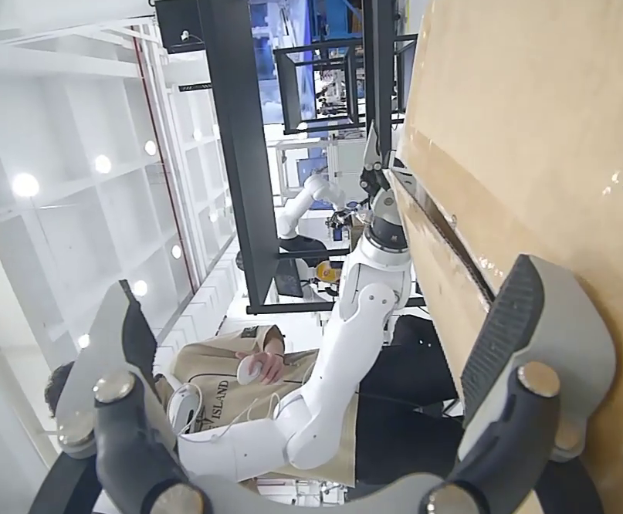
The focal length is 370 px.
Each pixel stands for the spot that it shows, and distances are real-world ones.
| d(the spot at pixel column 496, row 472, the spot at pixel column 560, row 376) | 1 in |
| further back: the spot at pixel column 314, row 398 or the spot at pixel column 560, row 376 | the spot at pixel column 314, row 398 |
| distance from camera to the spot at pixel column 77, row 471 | 3 in |
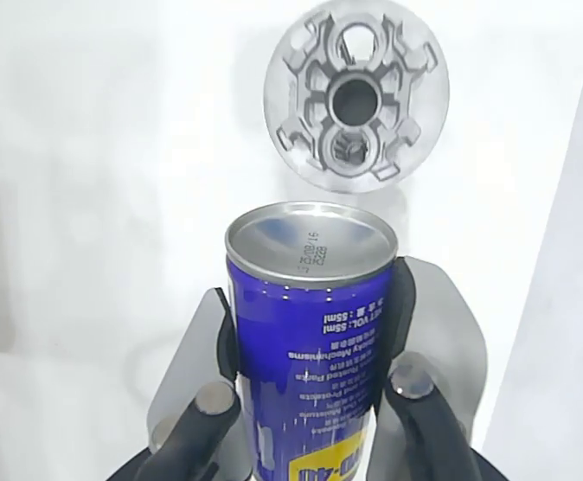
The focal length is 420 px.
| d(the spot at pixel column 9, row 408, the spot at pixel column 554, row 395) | 32 in |
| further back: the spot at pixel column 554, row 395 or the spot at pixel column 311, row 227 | the spot at pixel column 554, row 395 |
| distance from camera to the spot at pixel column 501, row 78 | 7 in |
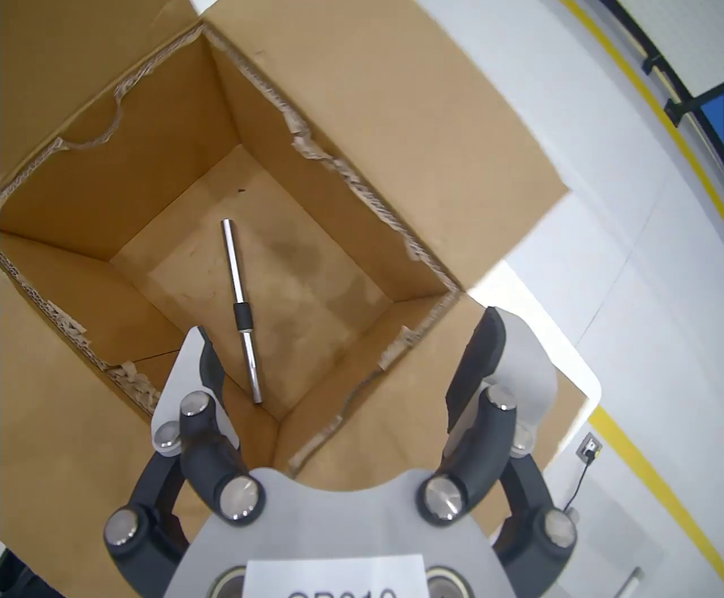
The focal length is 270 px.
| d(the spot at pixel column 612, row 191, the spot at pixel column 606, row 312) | 24 in |
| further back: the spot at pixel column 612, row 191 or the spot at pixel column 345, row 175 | the spot at pixel column 612, row 191 |
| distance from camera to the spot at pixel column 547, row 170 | 8 in |
